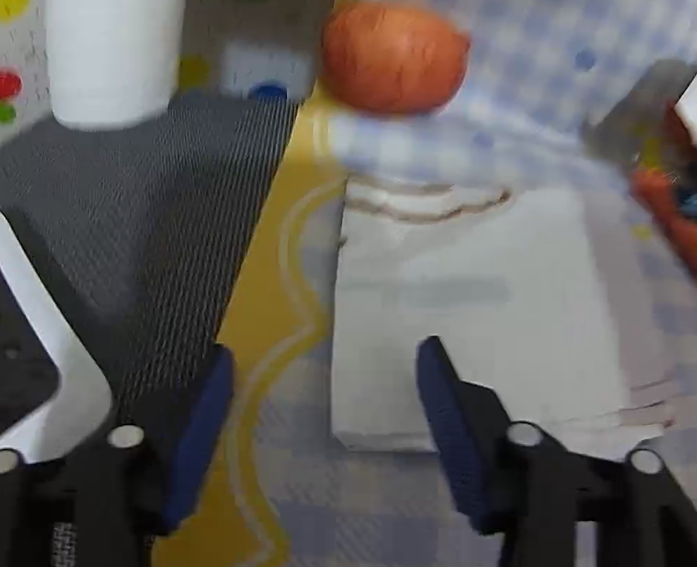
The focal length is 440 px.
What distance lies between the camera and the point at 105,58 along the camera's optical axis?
0.500ft

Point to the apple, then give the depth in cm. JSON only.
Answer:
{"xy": [393, 58], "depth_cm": 19.3}

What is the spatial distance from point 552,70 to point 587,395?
0.209 m

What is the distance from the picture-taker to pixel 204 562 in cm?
9.6

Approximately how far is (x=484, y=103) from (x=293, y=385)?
0.234 metres

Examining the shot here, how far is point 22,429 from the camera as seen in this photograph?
0.088 m

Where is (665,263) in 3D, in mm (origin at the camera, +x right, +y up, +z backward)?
(168, 6, -185)

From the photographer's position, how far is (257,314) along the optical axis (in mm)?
143

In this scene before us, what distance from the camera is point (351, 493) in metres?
0.115

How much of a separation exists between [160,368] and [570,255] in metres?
0.174

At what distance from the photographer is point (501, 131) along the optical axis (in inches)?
9.68

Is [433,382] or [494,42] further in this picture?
[494,42]

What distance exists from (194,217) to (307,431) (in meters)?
0.092

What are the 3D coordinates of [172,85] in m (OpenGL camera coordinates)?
(-0.090, 0.100, -0.193)

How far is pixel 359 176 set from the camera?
0.625ft

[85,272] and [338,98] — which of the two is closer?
[85,272]

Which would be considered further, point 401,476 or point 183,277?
point 183,277

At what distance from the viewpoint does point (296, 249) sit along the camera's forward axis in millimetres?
162
